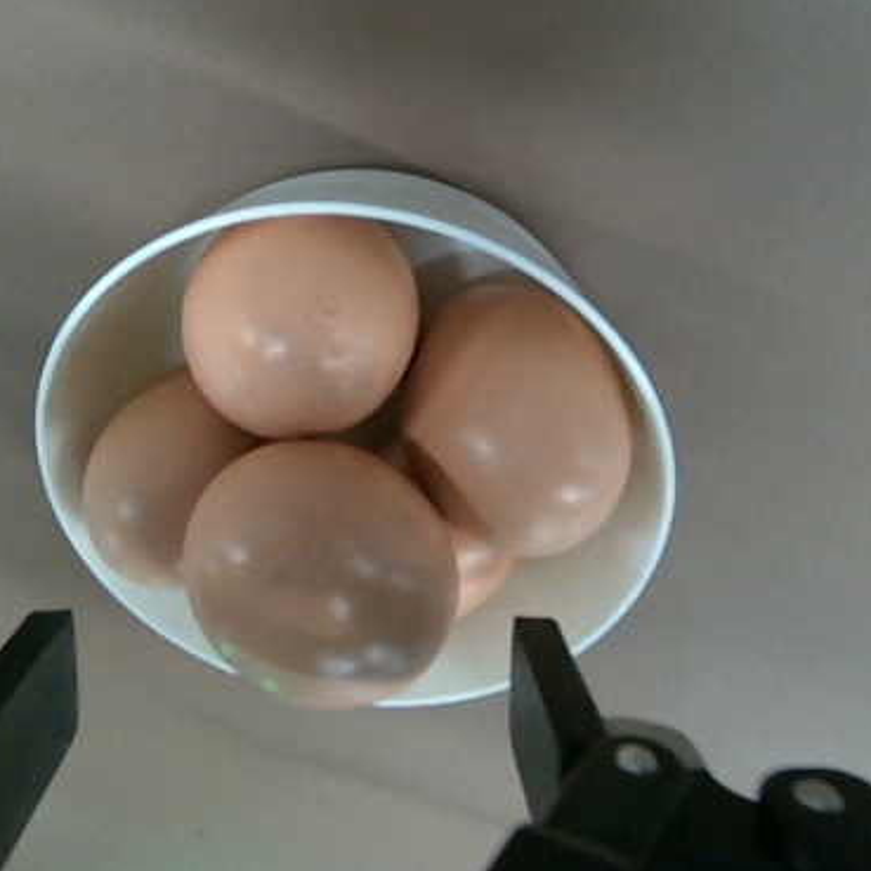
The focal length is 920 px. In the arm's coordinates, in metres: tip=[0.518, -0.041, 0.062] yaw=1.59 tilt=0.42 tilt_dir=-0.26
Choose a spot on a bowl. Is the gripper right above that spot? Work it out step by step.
Bowl: pixel (121, 336)
Where the gripper would land: (299, 650)
Error right in the image: about -0.042 m
Error up in the image: about 0.039 m
Image right, in the arm's axes = (cos(yaw), sin(yaw)) = (cos(1.59), sin(1.59)) = (-0.019, 1.000)
Image up, in the arm's axes = (-sin(yaw), cos(yaw)) = (-1.000, -0.019)
Move = error right * image right + error up * image up = -0.042 * (-0.019, 1.000) + 0.039 * (-1.000, -0.019) = (-0.038, -0.043) m
Target = tip + move = (0.518, -0.041) + (-0.038, -0.043) = (0.480, -0.084) m
Distance to move = sqrt((-0.038)^2 + (-0.043)^2) = 0.057 m
Lined up (within 0.02 m)? 0.057 >= 0.02, so no
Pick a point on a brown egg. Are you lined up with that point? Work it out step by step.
Brown egg: pixel (319, 572)
Where the gripper would land: (299, 650)
Error right in the image: about 0.006 m
Error up in the image: about 0.029 m
Image right, in the arm's axes = (cos(yaw), sin(yaw)) = (cos(1.59), sin(1.59)) = (-0.019, 1.000)
Image up, in the arm's axes = (-sin(yaw), cos(yaw)) = (-1.000, -0.019)
Move = error right * image right + error up * image up = 0.006 * (-0.019, 1.000) + 0.029 * (-1.000, -0.019) = (-0.029, 0.005) m
Target = tip + move = (0.518, -0.041) + (-0.029, 0.005) = (0.489, -0.036) m
Distance to move = sqrt((-0.029)^2 + 0.005^2) = 0.029 m
Lined up (within 0.02 m)? 0.029 >= 0.02, so no
